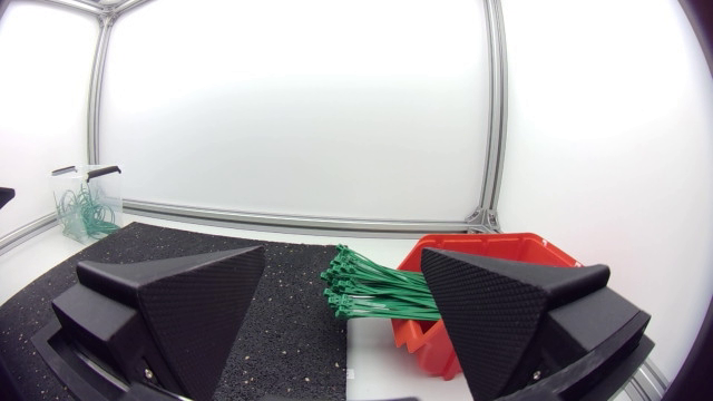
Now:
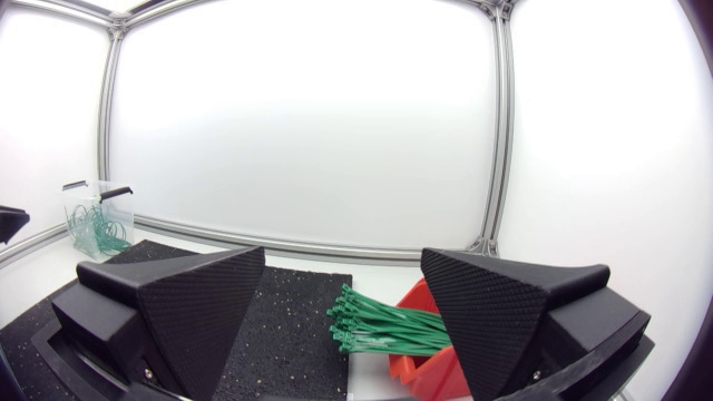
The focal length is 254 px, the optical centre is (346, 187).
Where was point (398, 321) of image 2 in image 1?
[400, 283]
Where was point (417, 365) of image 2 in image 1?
[424, 330]
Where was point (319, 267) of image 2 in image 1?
[312, 240]
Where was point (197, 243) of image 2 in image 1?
[187, 223]
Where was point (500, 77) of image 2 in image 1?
[493, 49]
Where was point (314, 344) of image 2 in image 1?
[308, 316]
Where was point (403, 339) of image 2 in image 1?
[407, 301]
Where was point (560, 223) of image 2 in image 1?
[561, 187]
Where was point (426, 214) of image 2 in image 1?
[421, 186]
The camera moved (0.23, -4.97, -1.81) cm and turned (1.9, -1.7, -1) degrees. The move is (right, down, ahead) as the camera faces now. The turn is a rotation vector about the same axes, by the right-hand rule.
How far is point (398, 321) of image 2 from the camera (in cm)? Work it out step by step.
Match in image 1: (400, 283)
Lens distortion: too large to triangulate
Estimated depth ≈ 29.2 cm
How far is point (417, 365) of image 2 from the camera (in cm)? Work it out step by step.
Match in image 1: (424, 330)
Lens distortion: too large to triangulate
Estimated depth ≈ 25.6 cm
